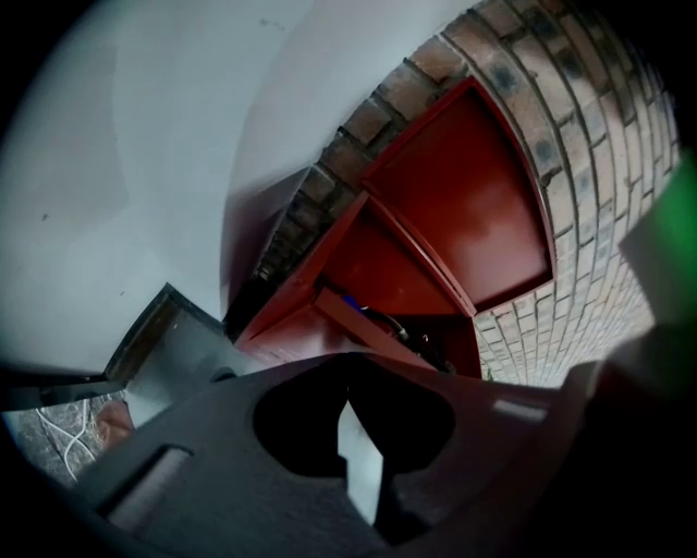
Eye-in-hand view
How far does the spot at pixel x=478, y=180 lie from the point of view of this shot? 16.6 centimetres
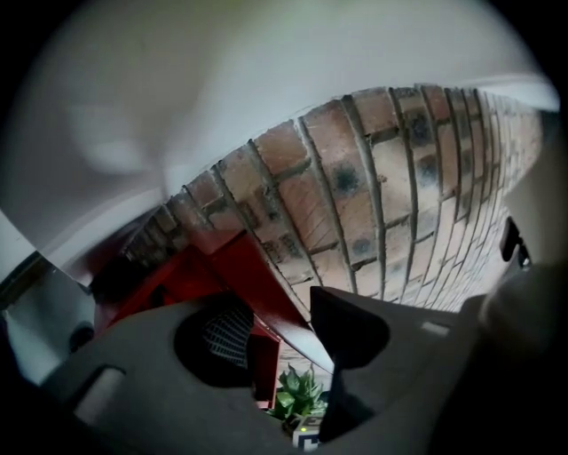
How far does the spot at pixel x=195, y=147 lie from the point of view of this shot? 13.8 centimetres
